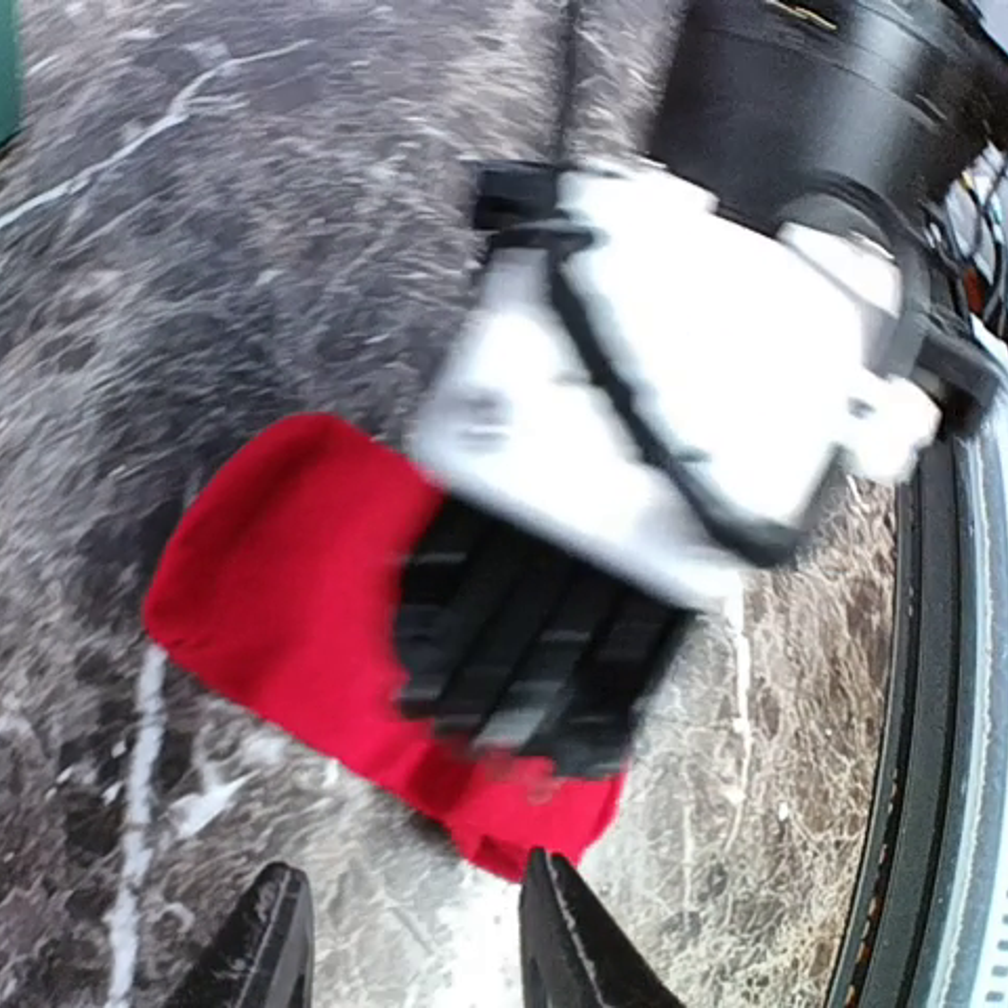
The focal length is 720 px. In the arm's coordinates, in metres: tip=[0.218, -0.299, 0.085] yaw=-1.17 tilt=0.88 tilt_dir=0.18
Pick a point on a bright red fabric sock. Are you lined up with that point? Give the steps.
Bright red fabric sock: pixel (276, 589)
Where the gripper would land if lowered vertically: (334, 856)
Gap right in the image ≈ -0.017 m
Gap up in the image ≈ 0.063 m
Image right, in the arm's axes = (cos(yaw), sin(yaw)) = (cos(-1.17), sin(-1.17)) = (0.390, -0.921)
Image up, in the arm's axes = (-sin(yaw), cos(yaw)) = (0.921, 0.390)
Move = gap right × image right + gap up × image up = -0.017 × (0.390, -0.921) + 0.063 × (0.921, 0.390) = (0.051, 0.040) m
Goal = tip + move = (0.218, -0.299) + (0.051, 0.040) = (0.269, -0.259) m
Distance to move = √(0.051² + 0.040²) = 0.065 m
Lined up (within 0.02 m)? 0.065 ≥ 0.02, so no
